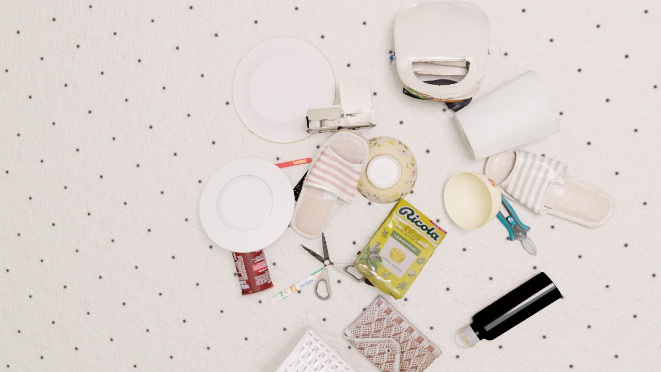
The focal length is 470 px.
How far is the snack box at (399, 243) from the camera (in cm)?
97.2
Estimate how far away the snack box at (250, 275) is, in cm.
103.1
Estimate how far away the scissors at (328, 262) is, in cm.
102.3
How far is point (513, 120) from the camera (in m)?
0.864
